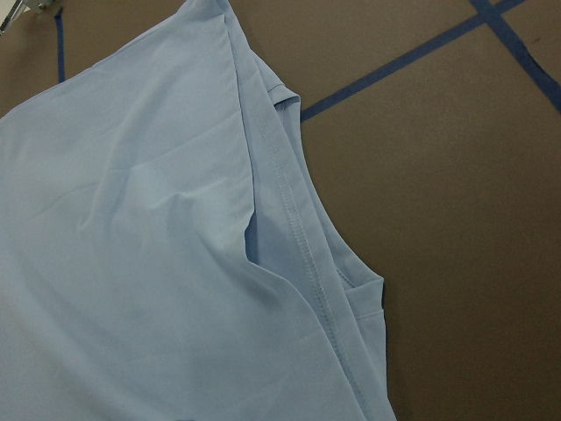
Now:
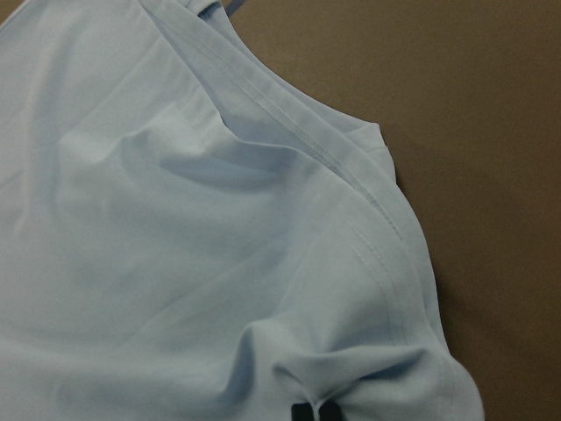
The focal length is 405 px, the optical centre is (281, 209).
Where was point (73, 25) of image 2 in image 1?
[180, 64]
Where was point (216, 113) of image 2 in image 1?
[251, 209]
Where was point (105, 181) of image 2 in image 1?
[151, 223]
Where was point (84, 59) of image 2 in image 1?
[176, 101]
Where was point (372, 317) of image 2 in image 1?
out of view
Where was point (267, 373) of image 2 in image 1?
out of view
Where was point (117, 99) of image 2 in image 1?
[186, 153]
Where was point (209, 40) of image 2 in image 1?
[274, 133]
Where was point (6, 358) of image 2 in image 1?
[37, 333]
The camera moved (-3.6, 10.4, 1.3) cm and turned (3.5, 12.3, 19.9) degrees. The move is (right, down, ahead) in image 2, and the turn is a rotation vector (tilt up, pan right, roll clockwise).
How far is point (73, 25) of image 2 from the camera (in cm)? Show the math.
Same point in image 1: (180, 64)
Lens distortion: small
With the camera's turn undone = (180, 64) rotated by (-3.5, -12.3, -19.9) degrees = (41, 140)
Disparity in y = 140 − 25 = 115 px
Pixels from centre = 140 − 209 = -69 px
Depth = (focal length × move down − pixels from centre × move ahead) / disparity = (405 × 10.4 − (-69) × 1.3) / 115 = (4212 − (-89.7)) / 115 = 4301.7 / 115 = 37.4 cm
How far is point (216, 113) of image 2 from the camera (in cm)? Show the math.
Same point in image 1: (251, 209)
Lens distortion: small
With the camera's turn undone = (251, 209) rotated by (-3.5, -12.3, -19.9) degrees = (169, 260)
Disparity in y = 260 − 113 = 147 px
Pixels from centre = 260 − 209 = 51 px
Depth = (focal length × move down − pixels from centre × move ahead) / disparity = (405 × 10.4 − 51 × 1.3) / 147 = (4212 − 66.3) / 147 = 4145.7 / 147 = 28.2 cm
